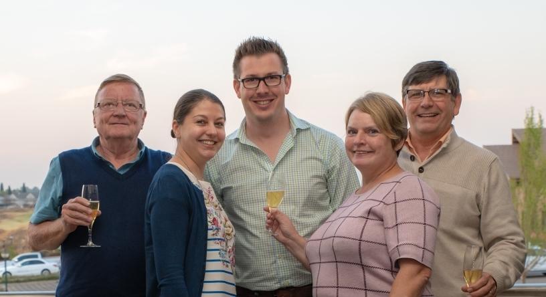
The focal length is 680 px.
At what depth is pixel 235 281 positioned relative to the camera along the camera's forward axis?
3439mm

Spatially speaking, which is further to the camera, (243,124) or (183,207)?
(243,124)

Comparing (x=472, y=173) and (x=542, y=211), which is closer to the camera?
(x=472, y=173)

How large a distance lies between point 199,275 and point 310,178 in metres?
0.91

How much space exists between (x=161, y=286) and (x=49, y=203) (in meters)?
1.00

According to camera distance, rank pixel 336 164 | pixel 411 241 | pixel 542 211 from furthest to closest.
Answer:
pixel 542 211
pixel 336 164
pixel 411 241

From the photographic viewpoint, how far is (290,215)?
3385 millimetres

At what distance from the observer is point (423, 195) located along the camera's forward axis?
8.44 feet

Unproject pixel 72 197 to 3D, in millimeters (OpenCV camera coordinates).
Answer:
(-993, 244, 3367)

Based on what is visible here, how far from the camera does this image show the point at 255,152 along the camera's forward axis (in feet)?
11.4

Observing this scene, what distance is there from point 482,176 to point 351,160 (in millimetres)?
910

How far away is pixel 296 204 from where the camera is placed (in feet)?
11.2

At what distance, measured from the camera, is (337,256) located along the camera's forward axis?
2695 millimetres

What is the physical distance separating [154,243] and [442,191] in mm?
1542

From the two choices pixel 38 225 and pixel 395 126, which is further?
pixel 38 225

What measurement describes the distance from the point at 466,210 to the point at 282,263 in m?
0.96

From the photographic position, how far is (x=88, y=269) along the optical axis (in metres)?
3.29

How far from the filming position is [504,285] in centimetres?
325

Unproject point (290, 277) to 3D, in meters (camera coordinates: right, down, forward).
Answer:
(0.09, 0.64, 3.36)

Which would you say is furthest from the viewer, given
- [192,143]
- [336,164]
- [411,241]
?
[336,164]

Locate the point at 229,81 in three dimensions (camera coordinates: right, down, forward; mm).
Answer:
(-229, -353, 3602)

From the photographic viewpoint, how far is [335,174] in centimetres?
346

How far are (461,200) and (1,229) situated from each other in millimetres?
8526
